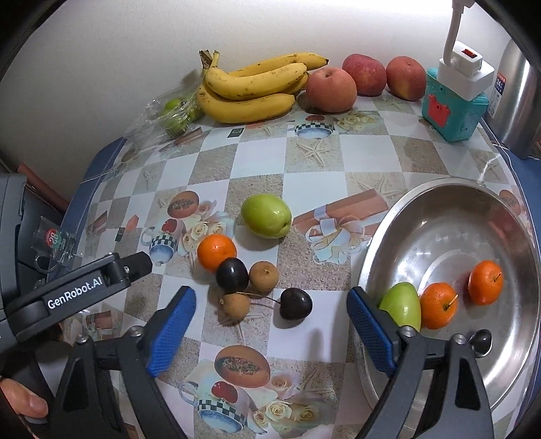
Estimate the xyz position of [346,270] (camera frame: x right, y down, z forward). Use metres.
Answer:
(0.067, 0.033, 0.171)

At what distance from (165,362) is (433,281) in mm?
207

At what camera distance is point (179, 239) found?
0.235 meters

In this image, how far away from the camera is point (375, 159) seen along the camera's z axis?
20.5 centimetres

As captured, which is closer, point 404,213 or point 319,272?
point 404,213

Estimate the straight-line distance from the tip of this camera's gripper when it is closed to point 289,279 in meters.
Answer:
0.056

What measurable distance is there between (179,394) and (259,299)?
14.3 centimetres

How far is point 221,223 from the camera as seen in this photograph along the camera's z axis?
22.7 cm

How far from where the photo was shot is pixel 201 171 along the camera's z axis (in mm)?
271

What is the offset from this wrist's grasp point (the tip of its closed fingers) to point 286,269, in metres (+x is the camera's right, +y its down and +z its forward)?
(0.015, -0.003, 0.057)

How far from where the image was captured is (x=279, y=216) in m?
0.173

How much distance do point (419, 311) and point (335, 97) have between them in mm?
260

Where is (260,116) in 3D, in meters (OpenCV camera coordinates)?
(-0.013, -0.172, 0.272)

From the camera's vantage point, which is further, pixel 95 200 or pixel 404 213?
pixel 95 200

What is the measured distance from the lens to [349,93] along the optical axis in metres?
0.216

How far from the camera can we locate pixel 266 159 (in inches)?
9.60

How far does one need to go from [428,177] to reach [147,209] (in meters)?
0.381

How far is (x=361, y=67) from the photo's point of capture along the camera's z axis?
0.712 ft

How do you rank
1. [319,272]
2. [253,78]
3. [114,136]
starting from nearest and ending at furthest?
[319,272] → [253,78] → [114,136]

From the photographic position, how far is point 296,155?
23.5cm

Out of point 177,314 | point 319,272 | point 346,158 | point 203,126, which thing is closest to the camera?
point 177,314

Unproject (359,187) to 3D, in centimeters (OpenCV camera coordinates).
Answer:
(9.4, -4.7, 19.7)

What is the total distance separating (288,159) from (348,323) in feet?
0.613

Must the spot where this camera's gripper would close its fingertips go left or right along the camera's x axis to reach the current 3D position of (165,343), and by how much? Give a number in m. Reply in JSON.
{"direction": "left", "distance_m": 0.046}

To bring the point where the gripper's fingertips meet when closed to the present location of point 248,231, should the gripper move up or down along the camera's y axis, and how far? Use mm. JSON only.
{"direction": "up", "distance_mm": 37}

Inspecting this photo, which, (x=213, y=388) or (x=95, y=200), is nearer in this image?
(x=213, y=388)

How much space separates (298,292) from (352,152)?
170 mm
